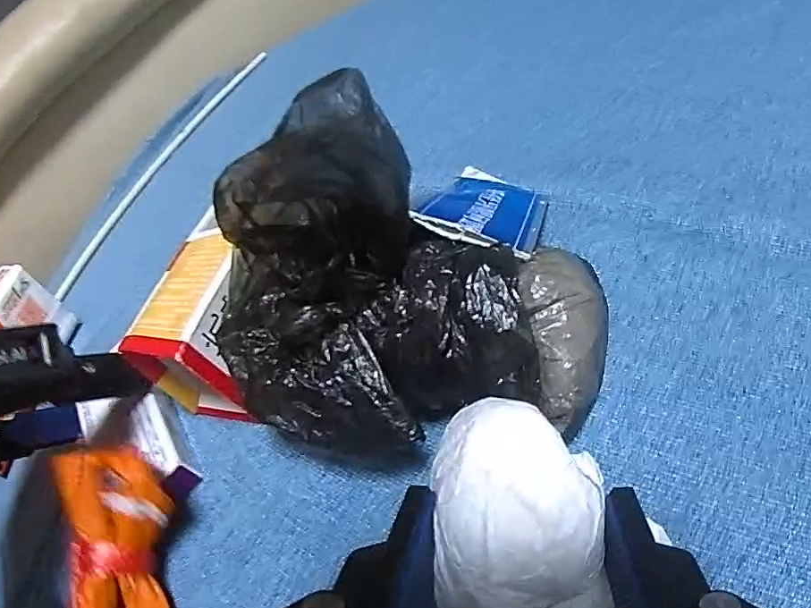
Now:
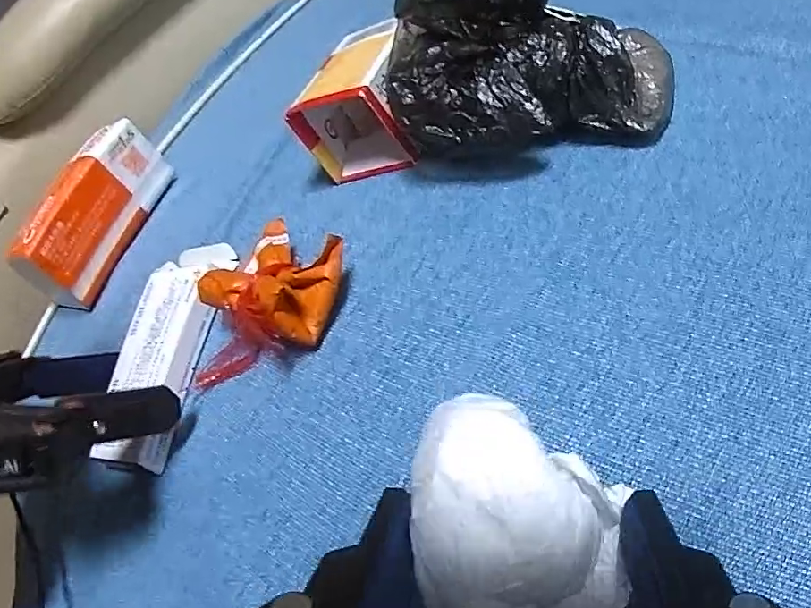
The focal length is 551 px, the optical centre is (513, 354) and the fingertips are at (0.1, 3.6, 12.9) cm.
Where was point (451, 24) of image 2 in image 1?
[285, 262]
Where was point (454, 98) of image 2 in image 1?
[291, 384]
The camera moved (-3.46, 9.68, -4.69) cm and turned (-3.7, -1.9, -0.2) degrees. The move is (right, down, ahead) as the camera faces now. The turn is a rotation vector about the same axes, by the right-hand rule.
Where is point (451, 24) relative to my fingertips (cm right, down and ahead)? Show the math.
Match in image 1: (285, 262)
Lens distortion: too large to triangulate
Depth ≈ 19.0 cm
Right of the camera ≈ -2.4 cm
Down from the camera ≈ -13.2 cm
Offset = (right, down, depth) − fingertips = (-2.4, -13.2, 19.0) − (0.1, 3.6, 12.9) = (-2.5, -16.8, 6.1) cm
Between the fingers? no
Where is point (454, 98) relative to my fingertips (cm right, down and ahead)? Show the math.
Match in image 1: (291, 384)
Lens distortion: too large to triangulate
Depth ≈ 19.2 cm
Right of the camera ≈ -2.2 cm
Down from the camera ≈ -9.7 cm
Offset = (right, down, depth) − fingertips = (-2.2, -9.7, 19.2) − (0.1, 3.6, 12.9) = (-2.3, -13.3, 6.3) cm
Between the fingers? no
